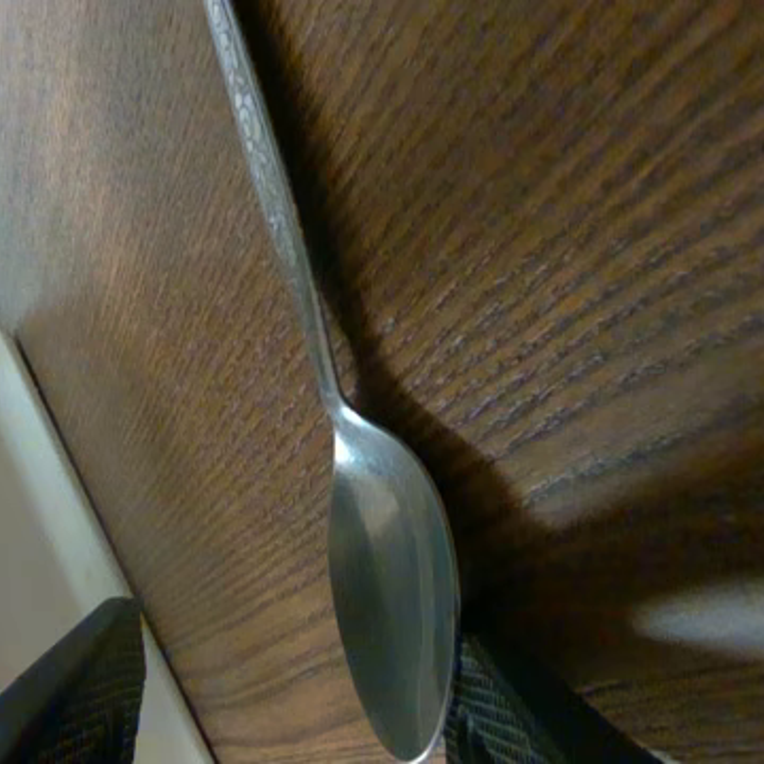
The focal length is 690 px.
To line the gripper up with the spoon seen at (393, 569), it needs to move 0.6 in right.
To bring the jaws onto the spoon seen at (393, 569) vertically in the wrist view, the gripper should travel 0.3 in up.
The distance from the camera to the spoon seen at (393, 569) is 3.7 in.
